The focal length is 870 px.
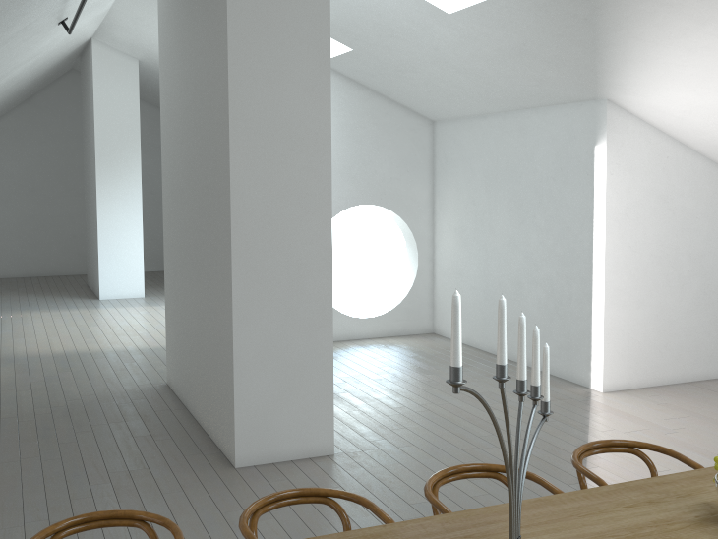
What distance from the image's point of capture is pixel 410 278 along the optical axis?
10.8 metres

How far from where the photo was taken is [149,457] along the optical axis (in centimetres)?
613

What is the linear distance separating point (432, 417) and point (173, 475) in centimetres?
222

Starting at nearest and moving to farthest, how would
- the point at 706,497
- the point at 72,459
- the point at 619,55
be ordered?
the point at 706,497 < the point at 72,459 < the point at 619,55

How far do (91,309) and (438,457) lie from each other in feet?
27.7

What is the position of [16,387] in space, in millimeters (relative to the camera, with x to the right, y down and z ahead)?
(-3195, 1094, 8258)

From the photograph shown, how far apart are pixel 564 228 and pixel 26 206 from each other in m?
12.6

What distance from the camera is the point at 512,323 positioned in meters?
9.15

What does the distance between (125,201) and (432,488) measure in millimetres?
11532

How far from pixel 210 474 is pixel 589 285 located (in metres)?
3.92

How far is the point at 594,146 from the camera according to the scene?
7719 millimetres

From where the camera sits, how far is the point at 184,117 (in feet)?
23.0

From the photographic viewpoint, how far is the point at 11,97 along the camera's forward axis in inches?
570

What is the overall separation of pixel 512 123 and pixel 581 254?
5.74 ft

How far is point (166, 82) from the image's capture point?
25.3 ft

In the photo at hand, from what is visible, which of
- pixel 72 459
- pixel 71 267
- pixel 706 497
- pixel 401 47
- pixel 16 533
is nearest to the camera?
pixel 706 497

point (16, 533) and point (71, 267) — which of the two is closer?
point (16, 533)

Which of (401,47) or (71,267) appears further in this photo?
(71,267)

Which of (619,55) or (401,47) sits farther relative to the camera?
(401,47)

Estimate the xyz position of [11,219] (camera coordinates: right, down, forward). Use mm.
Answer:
(-6834, -982, 17331)

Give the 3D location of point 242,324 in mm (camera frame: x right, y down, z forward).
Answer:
(-770, 360, 5809)

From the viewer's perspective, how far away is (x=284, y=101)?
577 cm

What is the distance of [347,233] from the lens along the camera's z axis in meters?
17.7
